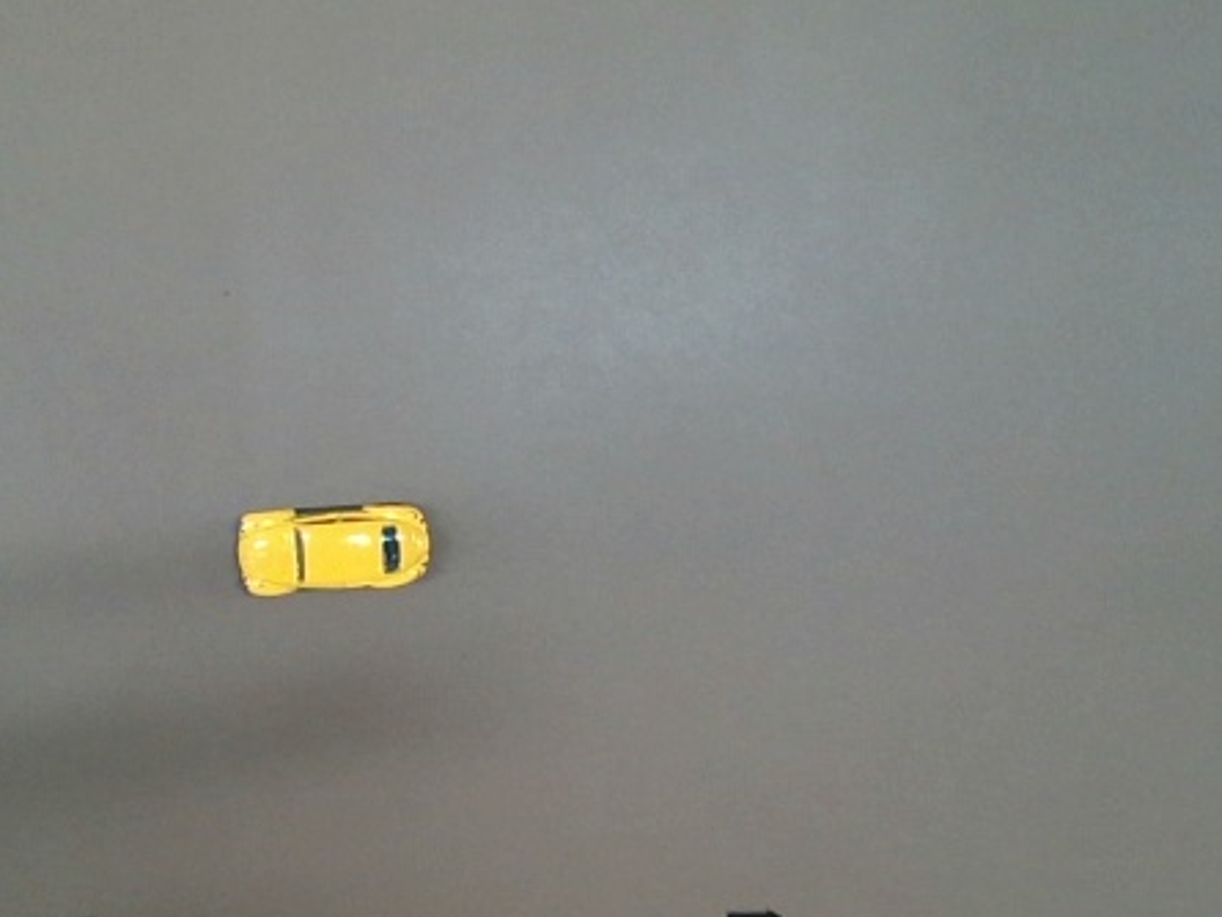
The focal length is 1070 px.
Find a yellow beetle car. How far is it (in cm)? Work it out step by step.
Position in the image: (344, 547)
Opposite edges: (237, 554), (429, 543)
Size in the image = √((429 − 237)² + (554 − 543)²) = 192 px
True size ≈ 10.3 cm
Depth = focal length × true size / size in the image = 1070 × 10.3 / 192 = 57.4 cm
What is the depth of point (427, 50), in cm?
57.1
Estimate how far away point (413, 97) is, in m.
0.574
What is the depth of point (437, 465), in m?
0.600
